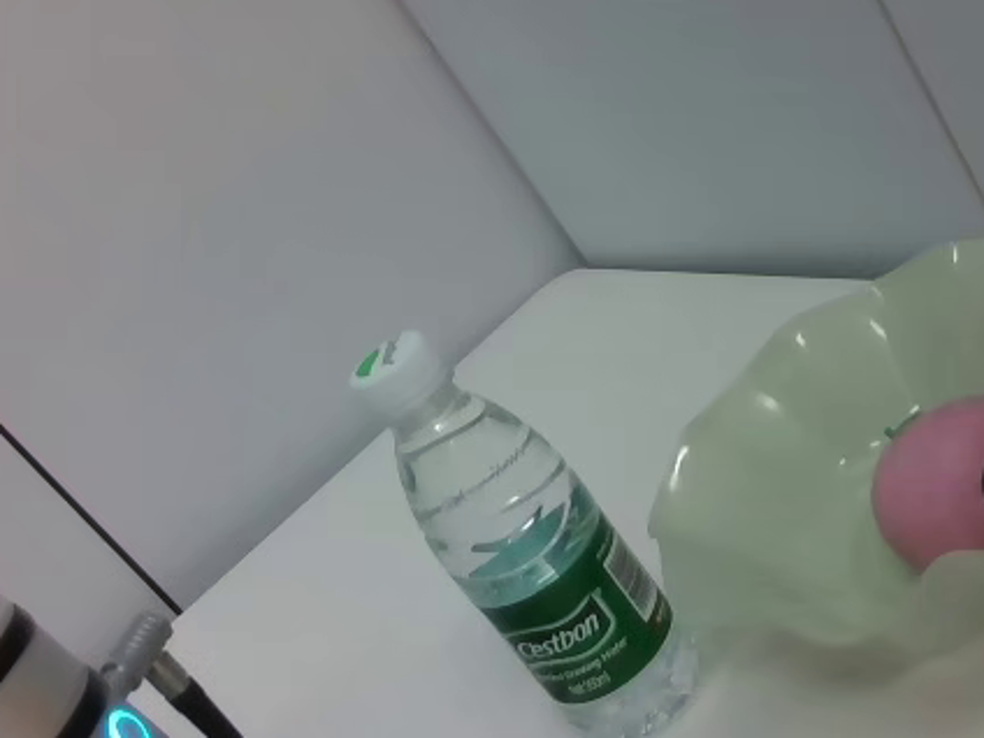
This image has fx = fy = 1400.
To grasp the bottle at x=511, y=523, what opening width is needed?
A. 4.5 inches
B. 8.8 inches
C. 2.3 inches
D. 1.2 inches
C.
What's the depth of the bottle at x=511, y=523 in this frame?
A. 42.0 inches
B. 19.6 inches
B.
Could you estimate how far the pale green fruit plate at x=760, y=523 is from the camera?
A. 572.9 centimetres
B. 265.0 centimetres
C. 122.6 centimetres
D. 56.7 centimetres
D.
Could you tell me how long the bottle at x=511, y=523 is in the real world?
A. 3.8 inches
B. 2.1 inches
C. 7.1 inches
C.
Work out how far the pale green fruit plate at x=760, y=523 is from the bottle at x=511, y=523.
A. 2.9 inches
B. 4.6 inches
B.
